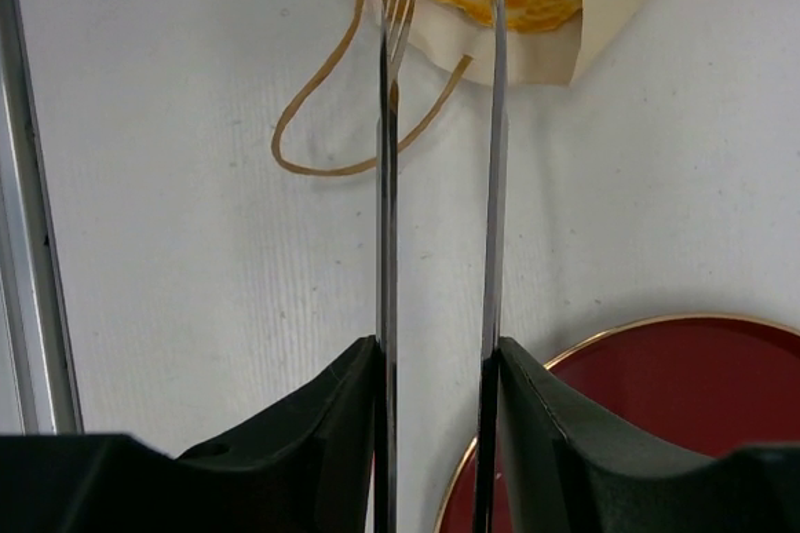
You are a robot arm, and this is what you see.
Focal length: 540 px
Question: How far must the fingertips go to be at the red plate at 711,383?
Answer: roughly 240 mm

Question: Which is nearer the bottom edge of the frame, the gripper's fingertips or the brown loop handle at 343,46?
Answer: the gripper's fingertips

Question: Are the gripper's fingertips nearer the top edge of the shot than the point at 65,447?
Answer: yes

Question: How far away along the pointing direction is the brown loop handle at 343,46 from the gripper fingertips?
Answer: roughly 211 mm

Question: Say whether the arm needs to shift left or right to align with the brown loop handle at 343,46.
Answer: left

